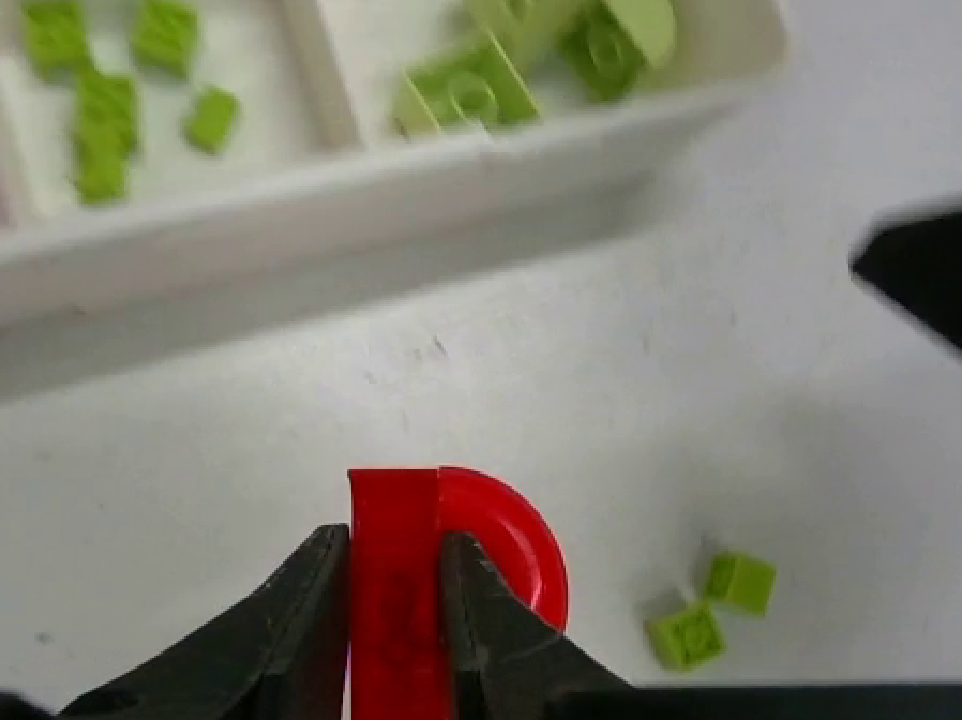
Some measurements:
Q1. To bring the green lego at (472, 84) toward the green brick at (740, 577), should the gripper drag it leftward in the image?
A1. no

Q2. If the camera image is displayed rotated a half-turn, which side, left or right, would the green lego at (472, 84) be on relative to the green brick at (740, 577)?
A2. right

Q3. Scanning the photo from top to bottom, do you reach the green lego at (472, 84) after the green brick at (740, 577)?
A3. no

